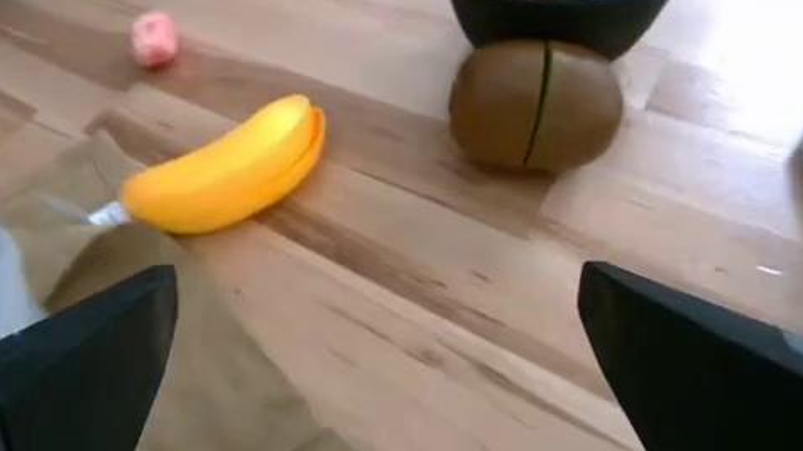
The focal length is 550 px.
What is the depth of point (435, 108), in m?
0.265
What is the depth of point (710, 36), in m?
0.265
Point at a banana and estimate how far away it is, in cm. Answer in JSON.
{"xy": [196, 193], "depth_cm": 22.1}
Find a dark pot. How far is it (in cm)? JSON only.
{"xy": [602, 22], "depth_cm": 21.3}
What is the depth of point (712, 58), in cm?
25.6
